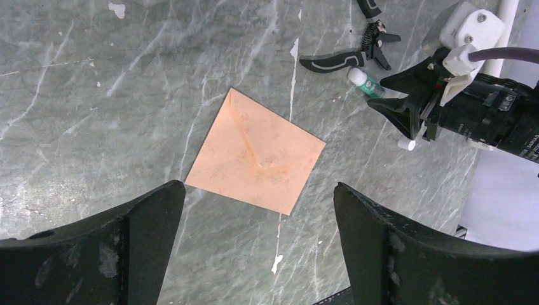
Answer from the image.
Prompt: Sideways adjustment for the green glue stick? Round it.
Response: Around 0.12 m to the right.

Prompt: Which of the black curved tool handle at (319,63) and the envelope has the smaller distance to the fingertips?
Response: The envelope — that one's closer.

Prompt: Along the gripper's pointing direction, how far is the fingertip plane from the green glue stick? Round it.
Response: About 0.23 m.

